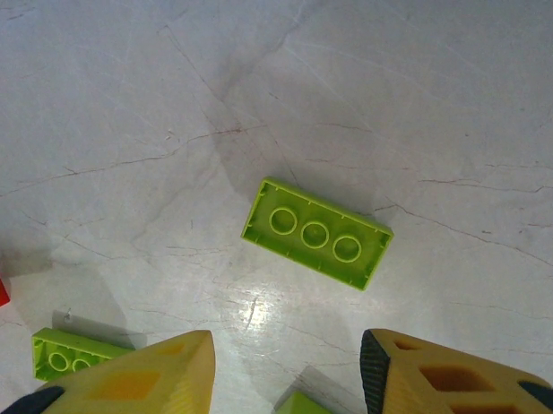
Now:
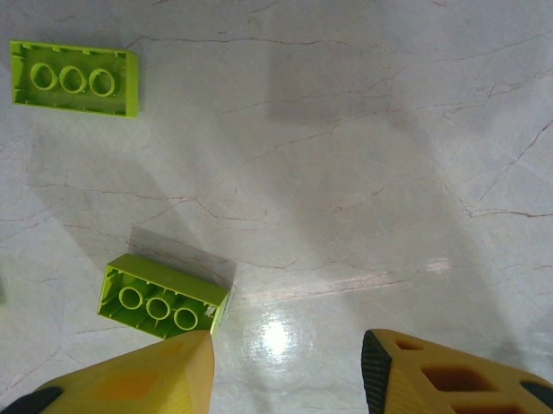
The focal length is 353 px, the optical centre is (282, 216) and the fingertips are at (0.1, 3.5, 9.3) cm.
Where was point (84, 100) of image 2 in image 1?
[319, 259]
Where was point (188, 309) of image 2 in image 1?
out of view
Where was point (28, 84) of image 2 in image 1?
[263, 223]
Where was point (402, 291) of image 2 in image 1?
out of view
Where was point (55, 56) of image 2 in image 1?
[303, 205]
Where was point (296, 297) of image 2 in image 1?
out of view
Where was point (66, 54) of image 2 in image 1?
[318, 209]
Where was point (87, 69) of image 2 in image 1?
[335, 230]
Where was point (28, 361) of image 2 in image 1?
out of view
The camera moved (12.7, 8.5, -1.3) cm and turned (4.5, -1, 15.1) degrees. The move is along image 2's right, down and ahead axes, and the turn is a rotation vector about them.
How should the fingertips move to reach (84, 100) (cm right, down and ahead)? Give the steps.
In image 1: (319, 259)
Lens distortion: small
Without the rotation = (319, 259) rotated by (-4.5, 1, -15.1) degrees = (339, 275)
Shift in x = 339 - 84 = 255 px
Pixels from centre = 339 - 282 = 57 px
Depth = (focal length × move right - pixels from centre × move ahead) / shift = (353 × 12.7 - 57 × (-1.3)) / 255 = (4483.1 - (-74.1)) / 255 = 4557.2 / 255 = 17.9 cm
Right of the camera = (x - centre x) × depth / focal length = (84 - 282) × 17.9 / 353 = -10.0 cm
Down from the camera = (y - centre y) × depth / focal length = (100 - 216) × 17.9 / 353 = -5.9 cm
Offset = (right, down, depth) - fingertips = (-10.0, -5.9, 17.9) - (0.1, 3.5, 9.3) = (-10.1, -9.4, 8.6) cm
Between the fingers? no
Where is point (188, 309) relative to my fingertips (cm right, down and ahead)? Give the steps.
In image 1: out of view, so can't triangulate
Estimated depth ≈ 18.4 cm
Right of the camera = (x - centre x) × depth / focal length = (188 - 282) × 18.4 / 353 = -4.9 cm
Down from the camera = (y - centre y) × depth / focal length = (309 - 216) × 18.4 / 353 = 4.8 cm
Offset = (right, down, depth) - fingertips = (-4.9, 4.8, 18.4) - (0.1, 3.5, 9.3) = (-5.0, 1.3, 9.1) cm
Between the fingers? no
